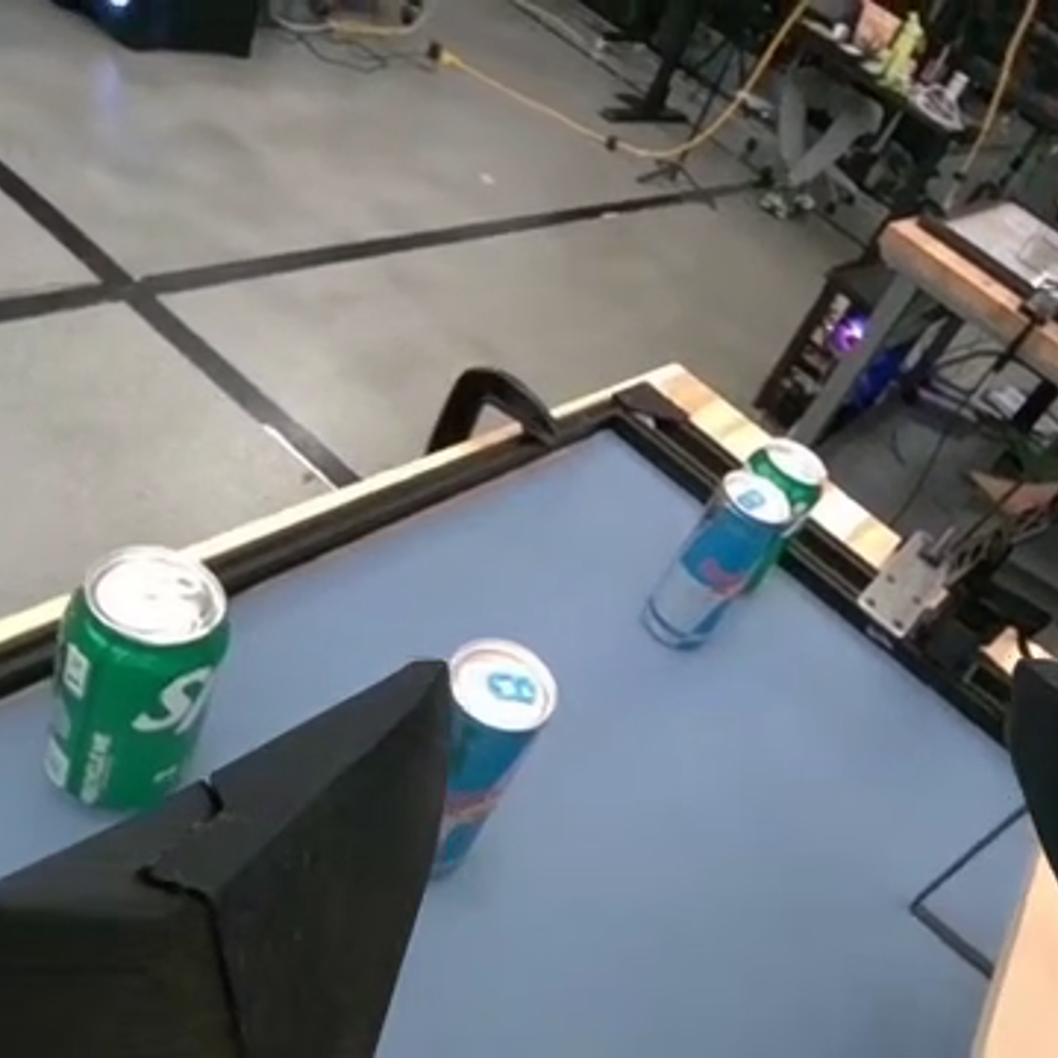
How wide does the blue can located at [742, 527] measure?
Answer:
5.0 centimeters
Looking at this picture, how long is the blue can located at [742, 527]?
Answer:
14.4 centimeters
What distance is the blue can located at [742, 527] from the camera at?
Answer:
64.9 centimeters
